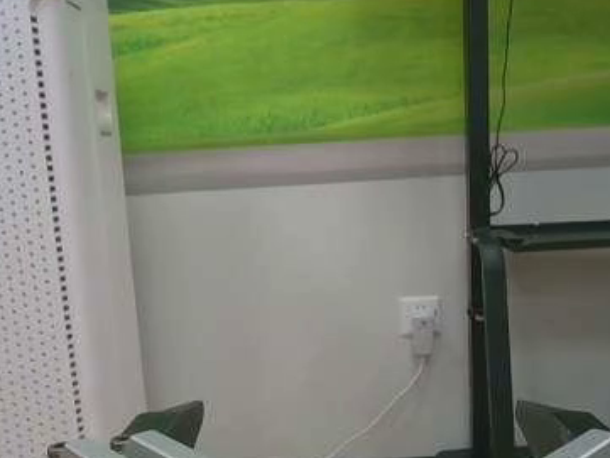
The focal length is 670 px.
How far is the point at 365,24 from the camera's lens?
1.366m

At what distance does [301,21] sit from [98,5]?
1.385 feet

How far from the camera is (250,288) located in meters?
1.437

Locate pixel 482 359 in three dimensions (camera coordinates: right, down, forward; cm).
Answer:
(35.7, 26.3, 131.9)

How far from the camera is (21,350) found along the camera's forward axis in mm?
945

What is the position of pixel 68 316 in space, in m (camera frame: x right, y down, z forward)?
(-0.334, 0.125, 0.945)

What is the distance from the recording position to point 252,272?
1.432 metres

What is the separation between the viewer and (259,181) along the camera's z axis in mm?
1408

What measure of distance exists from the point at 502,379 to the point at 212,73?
2.707 feet

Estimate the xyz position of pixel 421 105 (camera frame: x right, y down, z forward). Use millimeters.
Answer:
(242, -254, 1386)

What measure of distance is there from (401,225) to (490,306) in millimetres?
307

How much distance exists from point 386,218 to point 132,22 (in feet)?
2.140

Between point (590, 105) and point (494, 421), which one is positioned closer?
point (494, 421)

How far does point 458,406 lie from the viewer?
57.75 inches

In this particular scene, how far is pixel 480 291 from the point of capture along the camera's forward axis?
1.302m

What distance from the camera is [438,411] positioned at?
146.9cm

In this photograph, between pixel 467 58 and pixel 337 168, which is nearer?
pixel 467 58

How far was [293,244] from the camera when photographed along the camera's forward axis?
142.4 centimetres

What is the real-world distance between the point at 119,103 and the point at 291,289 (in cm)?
52.4

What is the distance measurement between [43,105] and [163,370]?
2.399 feet
